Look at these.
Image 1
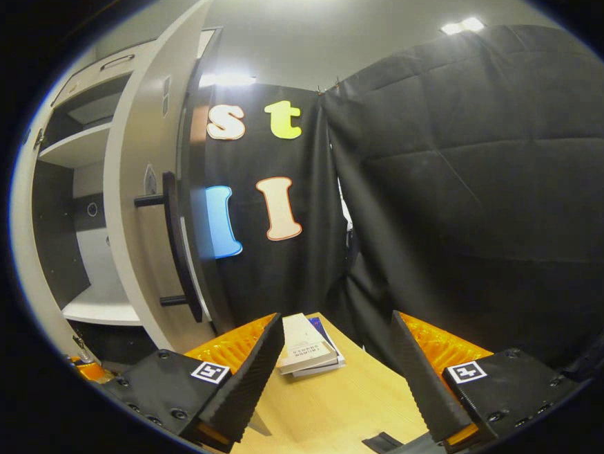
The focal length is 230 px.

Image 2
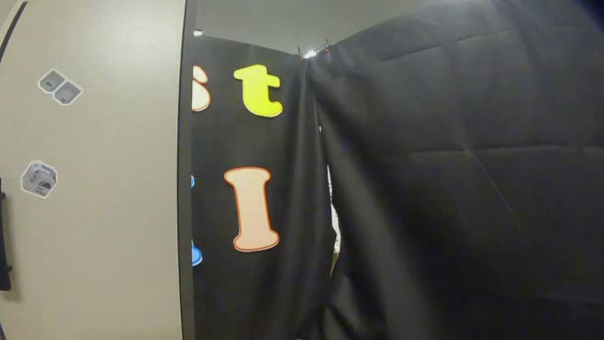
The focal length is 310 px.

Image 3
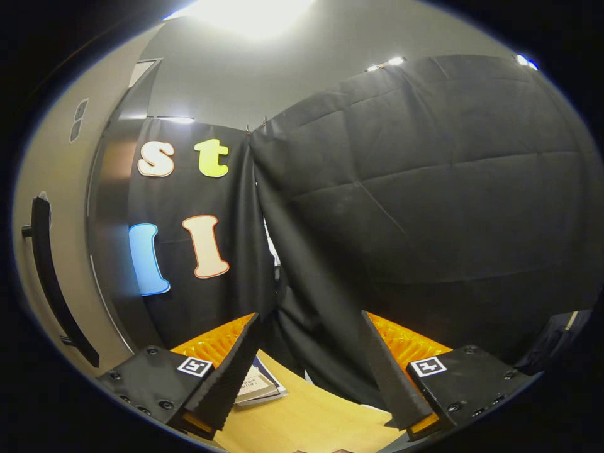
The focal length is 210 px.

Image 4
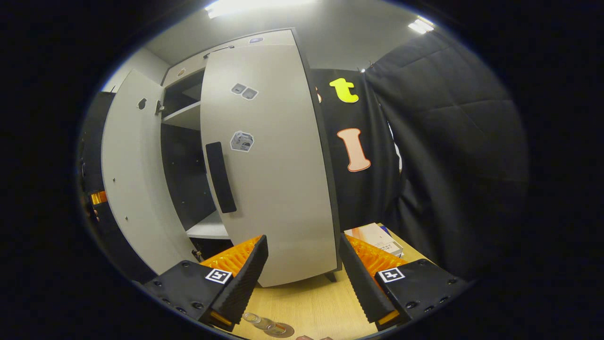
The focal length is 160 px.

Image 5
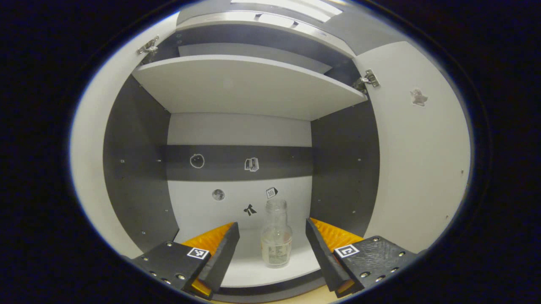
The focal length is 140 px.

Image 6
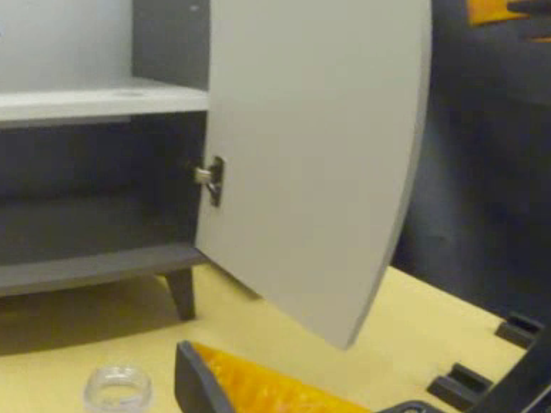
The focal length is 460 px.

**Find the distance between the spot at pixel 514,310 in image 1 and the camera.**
Estimated at 34.5 centimeters.

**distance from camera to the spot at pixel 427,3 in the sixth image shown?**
I'd estimate 28.5 centimeters.

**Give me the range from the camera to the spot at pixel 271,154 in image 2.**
Estimated at 105.6 centimeters.

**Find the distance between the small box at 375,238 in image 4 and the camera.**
Looks like 53.0 centimeters.

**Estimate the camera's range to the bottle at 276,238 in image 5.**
It's roughly 20.8 centimeters from the lens.

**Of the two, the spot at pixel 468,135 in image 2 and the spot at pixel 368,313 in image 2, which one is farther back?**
Farther: the spot at pixel 368,313 in image 2

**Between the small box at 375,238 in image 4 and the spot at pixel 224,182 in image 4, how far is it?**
About 60.9 centimeters, straight-line.

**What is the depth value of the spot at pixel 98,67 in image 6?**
Approximately 65.0 centimeters.

